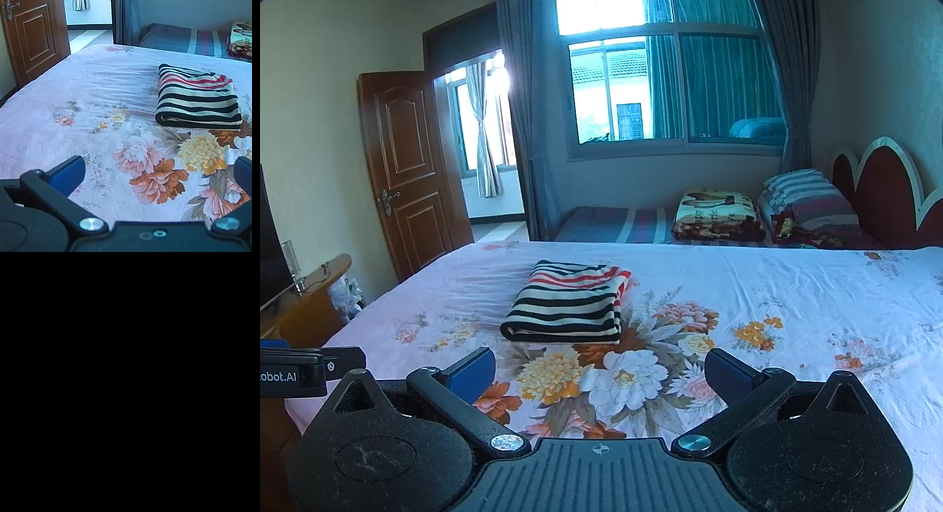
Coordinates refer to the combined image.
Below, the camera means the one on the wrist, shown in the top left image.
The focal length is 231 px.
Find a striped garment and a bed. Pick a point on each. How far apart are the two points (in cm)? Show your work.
Striped garment: at (197, 100), depth ≈ 60.2 cm
Bed: at (42, 116), depth ≈ 57.1 cm
Difference across the image ≈ 42.0 cm
Depth difference = 60.2 - 57.1 = 3.1 cm
Straight-line distance = √(difference across the image² + depth difference²) = √(42.0² + 3.1²) = 42.1 cm
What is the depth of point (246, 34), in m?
1.762
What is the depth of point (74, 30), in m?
3.835
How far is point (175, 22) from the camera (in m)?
2.255
